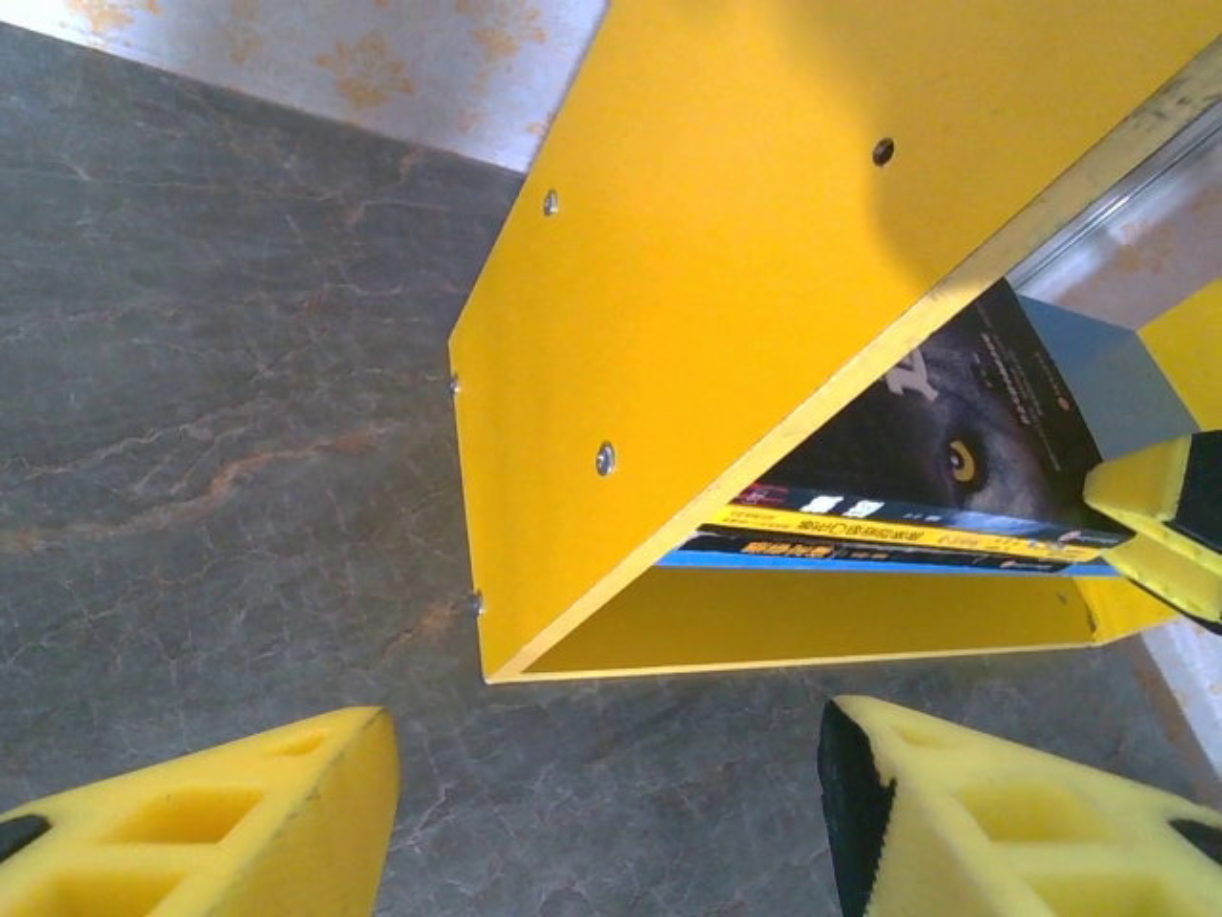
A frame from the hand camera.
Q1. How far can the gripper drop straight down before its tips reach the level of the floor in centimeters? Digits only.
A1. 24.0

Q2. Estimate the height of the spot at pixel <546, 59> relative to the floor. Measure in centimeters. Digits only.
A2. 8.5

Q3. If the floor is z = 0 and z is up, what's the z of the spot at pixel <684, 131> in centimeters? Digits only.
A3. 22.0

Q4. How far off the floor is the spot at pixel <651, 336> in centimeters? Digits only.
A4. 17.7

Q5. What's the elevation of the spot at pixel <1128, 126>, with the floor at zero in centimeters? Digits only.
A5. 30.4

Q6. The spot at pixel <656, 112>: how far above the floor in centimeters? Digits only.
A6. 21.1

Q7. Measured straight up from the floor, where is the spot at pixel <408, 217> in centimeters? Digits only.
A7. 0.0

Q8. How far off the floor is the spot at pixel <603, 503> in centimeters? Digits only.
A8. 12.8

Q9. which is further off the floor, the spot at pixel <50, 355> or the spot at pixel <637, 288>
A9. spot at pixel <637, 288>

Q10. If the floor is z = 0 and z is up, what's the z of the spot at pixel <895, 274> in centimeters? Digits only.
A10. 25.8

